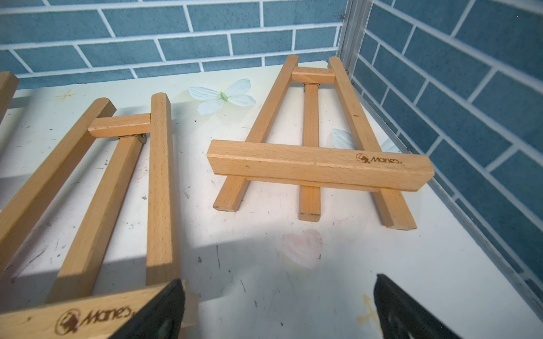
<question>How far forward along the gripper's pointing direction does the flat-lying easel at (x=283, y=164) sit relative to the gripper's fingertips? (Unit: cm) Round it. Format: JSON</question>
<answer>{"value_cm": 9}</answer>
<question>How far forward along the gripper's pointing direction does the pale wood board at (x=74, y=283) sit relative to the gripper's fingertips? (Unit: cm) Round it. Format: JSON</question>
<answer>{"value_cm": 3}</answer>
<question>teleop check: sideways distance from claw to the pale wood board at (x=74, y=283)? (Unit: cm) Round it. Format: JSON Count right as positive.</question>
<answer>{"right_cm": -15}</answer>
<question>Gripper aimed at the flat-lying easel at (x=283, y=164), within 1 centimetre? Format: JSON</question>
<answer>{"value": false}</answer>
